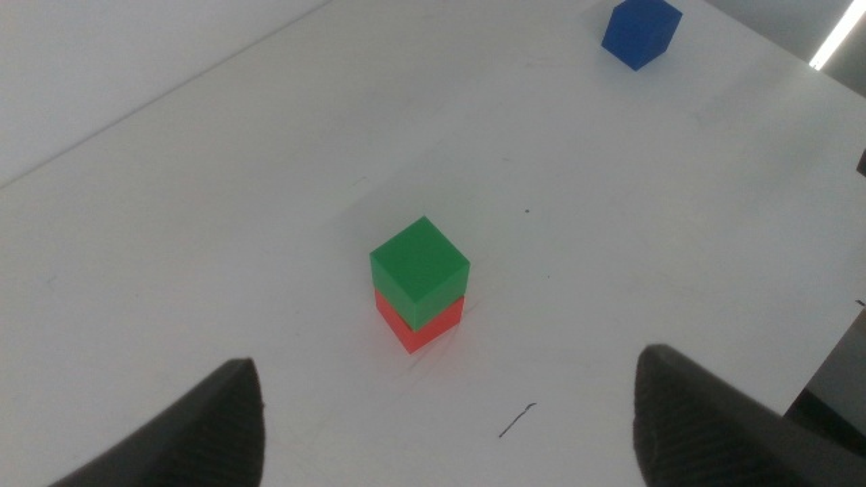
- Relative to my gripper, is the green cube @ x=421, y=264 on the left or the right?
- left
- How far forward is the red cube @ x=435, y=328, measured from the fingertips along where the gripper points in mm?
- approximately 320 mm
